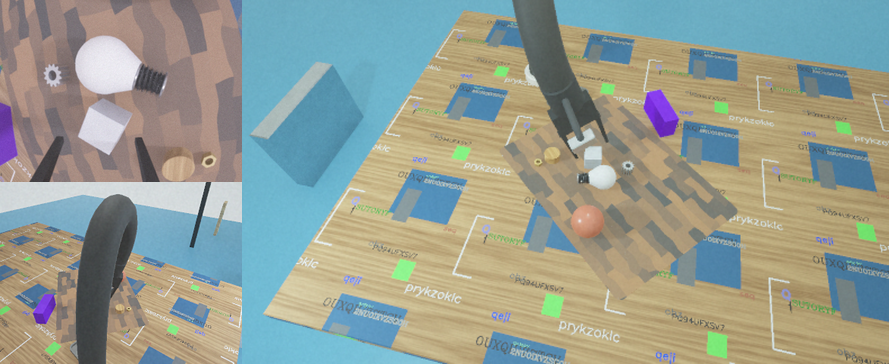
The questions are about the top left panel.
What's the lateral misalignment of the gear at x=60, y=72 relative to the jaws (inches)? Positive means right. -1.8
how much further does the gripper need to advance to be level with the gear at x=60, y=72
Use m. 0.041
